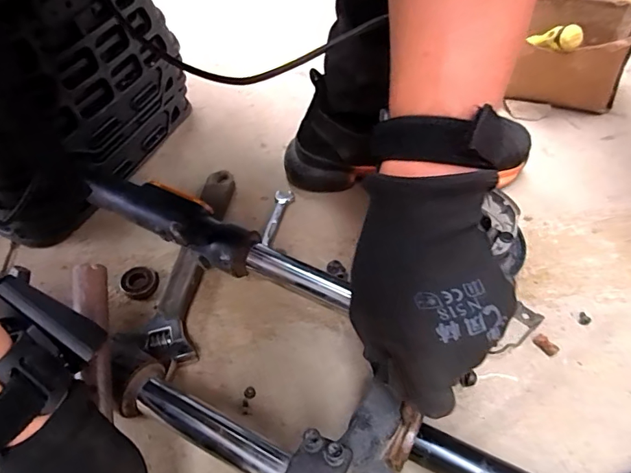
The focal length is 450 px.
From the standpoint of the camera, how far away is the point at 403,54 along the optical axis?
0.762ft

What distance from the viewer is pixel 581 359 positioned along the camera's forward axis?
38.8 cm

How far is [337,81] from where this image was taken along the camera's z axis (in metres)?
0.42

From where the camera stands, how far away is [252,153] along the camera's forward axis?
0.59 meters

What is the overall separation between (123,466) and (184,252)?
0.24 metres

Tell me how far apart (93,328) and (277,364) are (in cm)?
15.5

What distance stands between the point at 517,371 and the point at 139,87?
0.49 metres

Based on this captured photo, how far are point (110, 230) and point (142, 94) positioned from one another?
0.548 feet

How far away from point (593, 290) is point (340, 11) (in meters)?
0.35

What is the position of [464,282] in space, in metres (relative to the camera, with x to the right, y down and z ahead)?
(0.077, 0.024, 0.236)

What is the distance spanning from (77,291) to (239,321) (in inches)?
5.66

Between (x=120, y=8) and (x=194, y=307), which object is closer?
(x=194, y=307)

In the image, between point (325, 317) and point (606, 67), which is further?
point (606, 67)

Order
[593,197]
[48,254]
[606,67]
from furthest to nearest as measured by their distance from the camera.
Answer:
1. [606,67]
2. [593,197]
3. [48,254]

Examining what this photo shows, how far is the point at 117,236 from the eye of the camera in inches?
18.57

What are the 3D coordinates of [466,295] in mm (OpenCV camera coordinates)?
(77, 31, 234)

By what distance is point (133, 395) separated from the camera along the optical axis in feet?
0.98

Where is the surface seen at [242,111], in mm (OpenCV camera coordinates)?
(-105, -176, 655)

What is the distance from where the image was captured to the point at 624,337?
404 mm

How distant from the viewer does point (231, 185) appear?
0.53 m

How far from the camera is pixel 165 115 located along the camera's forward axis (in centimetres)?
59.3

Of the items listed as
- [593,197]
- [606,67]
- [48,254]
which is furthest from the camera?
[606,67]

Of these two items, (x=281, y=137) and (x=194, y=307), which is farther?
(x=281, y=137)
